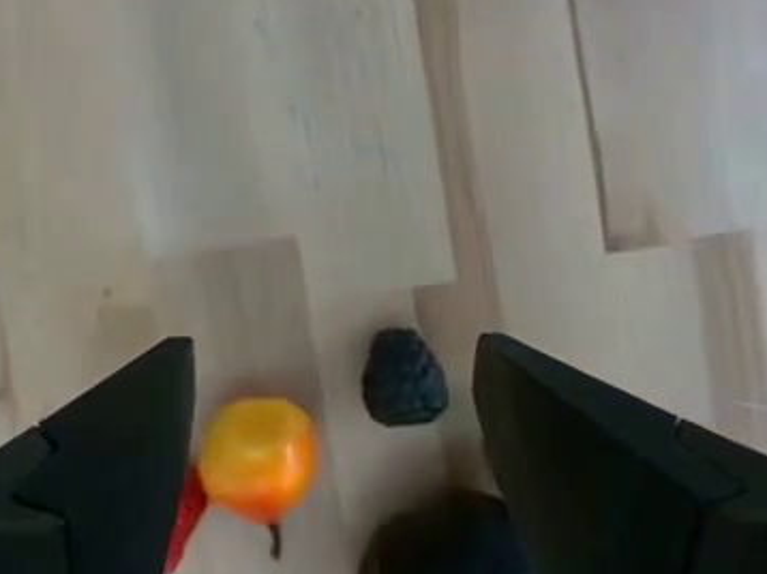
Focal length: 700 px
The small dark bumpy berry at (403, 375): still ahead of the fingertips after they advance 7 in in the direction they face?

No.

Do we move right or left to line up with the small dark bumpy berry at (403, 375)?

Right.

